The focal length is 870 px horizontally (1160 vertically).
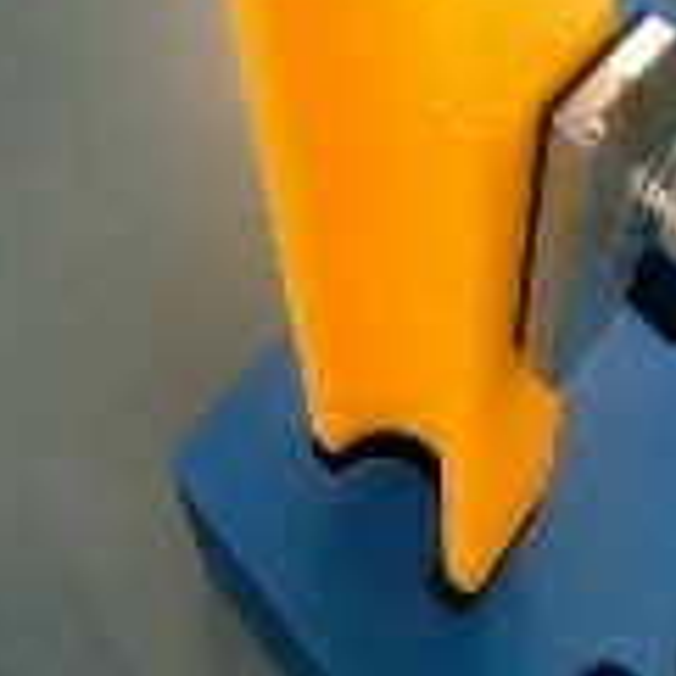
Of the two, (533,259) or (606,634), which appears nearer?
(533,259)

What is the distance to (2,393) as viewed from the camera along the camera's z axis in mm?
286

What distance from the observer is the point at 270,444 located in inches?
8.50

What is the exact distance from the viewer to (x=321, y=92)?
13.9 centimetres

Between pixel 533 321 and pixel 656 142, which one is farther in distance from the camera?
pixel 533 321

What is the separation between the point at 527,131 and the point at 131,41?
0.269 metres

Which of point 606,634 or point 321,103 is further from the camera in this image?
point 606,634

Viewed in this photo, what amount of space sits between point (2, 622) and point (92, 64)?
0.169 metres

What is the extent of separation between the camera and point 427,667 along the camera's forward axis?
19.0 centimetres

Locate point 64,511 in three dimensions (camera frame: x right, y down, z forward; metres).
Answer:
(-0.082, 0.039, 0.268)

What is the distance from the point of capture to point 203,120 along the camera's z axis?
332mm

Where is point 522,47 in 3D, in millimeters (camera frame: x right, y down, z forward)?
(24, -28, 112)

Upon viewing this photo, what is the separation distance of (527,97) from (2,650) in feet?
0.671

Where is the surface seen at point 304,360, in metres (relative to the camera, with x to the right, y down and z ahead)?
(-0.007, 0.004, 0.183)

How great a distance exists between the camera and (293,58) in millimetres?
135

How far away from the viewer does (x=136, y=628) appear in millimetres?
251

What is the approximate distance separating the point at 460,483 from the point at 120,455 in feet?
0.481

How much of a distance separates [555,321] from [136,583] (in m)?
0.168

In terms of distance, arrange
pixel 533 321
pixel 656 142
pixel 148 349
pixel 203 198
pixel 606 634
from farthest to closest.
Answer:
1. pixel 203 198
2. pixel 148 349
3. pixel 606 634
4. pixel 533 321
5. pixel 656 142

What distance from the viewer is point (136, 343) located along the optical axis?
0.956ft

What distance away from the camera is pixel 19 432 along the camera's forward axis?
280 millimetres

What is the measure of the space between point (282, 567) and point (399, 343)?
0.055m

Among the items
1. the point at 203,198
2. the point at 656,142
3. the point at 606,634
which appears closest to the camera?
the point at 656,142
